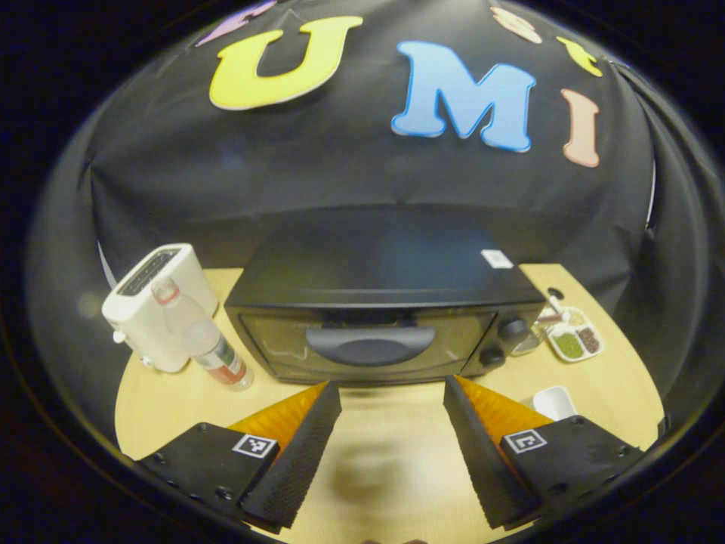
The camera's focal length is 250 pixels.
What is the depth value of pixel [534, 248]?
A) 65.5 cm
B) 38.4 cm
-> A)
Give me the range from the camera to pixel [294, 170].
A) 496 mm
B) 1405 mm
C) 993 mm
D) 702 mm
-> A)
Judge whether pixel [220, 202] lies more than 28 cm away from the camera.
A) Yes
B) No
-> A)
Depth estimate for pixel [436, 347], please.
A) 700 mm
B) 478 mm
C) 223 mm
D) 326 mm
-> C)
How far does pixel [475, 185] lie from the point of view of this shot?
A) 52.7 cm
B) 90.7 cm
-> A)
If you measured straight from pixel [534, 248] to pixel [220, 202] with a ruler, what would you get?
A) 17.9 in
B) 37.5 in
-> B)
